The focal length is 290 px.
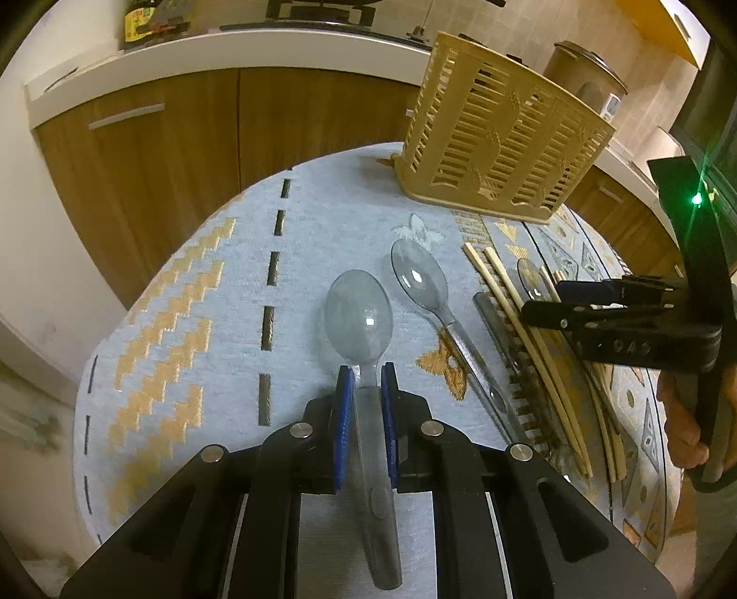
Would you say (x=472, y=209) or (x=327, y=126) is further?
(x=327, y=126)

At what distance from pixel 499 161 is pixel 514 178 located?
25mm

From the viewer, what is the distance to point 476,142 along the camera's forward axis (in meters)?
0.19

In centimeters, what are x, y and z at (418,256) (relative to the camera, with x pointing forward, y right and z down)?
(19.1, 3.4, -2.9)

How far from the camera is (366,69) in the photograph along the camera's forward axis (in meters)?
0.27

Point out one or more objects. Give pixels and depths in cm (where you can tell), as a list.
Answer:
- clear grey spoon (359,316)
- blue cloth (181,298): 14.7 cm

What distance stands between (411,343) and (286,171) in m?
0.18

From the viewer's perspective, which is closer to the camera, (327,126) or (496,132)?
(496,132)

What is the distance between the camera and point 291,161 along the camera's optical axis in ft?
1.26

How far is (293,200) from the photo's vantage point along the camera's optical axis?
20.8 cm

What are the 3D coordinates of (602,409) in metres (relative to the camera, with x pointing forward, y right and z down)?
(0.159, 0.184, 0.086)

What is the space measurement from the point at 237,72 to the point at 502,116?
1.013 feet

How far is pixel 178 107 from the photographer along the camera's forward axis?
25.6 centimetres

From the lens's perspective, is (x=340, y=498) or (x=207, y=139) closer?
(x=340, y=498)

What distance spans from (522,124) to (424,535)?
0.901 ft

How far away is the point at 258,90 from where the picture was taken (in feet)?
0.91

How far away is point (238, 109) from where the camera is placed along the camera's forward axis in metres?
0.29

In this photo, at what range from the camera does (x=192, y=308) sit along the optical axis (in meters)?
0.14
